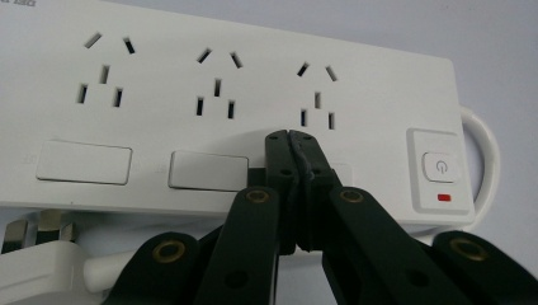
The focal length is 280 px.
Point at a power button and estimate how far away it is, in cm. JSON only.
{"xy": [442, 168], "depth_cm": 12.4}
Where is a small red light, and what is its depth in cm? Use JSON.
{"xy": [443, 197], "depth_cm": 12.1}
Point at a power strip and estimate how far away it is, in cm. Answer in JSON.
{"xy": [149, 93], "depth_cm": 10.9}
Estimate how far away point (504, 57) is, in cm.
18.4
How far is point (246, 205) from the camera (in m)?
0.070
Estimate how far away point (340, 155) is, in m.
0.118
